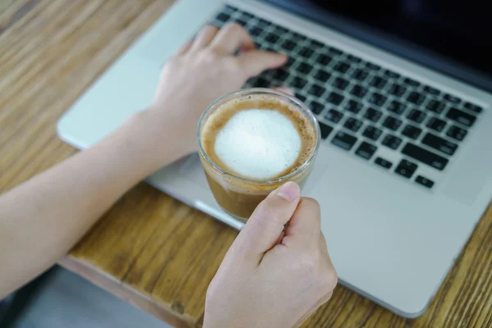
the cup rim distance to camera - 50.5 cm
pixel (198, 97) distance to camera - 58.1 cm
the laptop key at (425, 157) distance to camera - 55.4 cm
